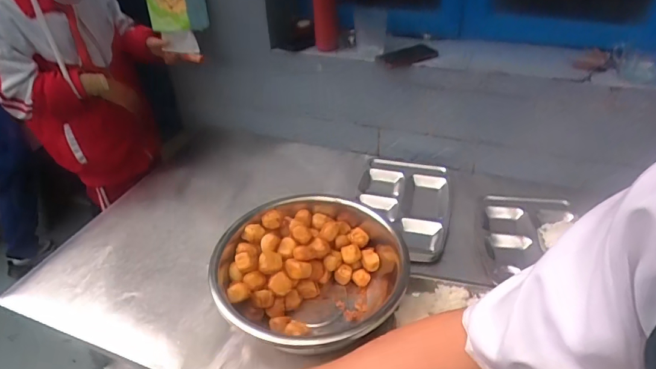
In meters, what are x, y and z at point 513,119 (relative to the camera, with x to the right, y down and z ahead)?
(0.478, -0.167, 1.121)

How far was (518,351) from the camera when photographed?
0.329 meters

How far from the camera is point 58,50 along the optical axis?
3.714 ft

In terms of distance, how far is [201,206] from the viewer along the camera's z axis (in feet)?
4.054

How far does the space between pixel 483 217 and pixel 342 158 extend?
19.19 inches

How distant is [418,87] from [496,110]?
0.208 meters

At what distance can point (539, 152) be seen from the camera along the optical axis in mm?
1133

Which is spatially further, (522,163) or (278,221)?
(522,163)

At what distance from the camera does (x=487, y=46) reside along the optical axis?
3.520 ft

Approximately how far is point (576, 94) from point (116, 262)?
116.4cm

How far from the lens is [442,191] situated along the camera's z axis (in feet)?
3.914

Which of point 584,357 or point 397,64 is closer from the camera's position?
point 584,357

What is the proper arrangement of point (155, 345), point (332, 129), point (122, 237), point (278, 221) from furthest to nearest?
point (332, 129) → point (122, 237) → point (278, 221) → point (155, 345)

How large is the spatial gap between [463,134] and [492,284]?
427 millimetres

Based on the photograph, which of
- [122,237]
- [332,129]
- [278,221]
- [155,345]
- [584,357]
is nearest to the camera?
[584,357]

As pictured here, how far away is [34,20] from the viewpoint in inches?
42.35

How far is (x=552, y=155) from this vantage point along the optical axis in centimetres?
112.3

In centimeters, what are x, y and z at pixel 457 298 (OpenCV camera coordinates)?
(27.2, 23.8, 91.1)

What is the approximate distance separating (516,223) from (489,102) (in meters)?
0.313

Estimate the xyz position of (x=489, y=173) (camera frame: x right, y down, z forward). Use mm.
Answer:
(449, -31, 1209)

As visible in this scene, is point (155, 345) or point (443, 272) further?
point (443, 272)

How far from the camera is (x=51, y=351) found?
61.51 inches

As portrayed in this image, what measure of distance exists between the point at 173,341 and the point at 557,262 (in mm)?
772
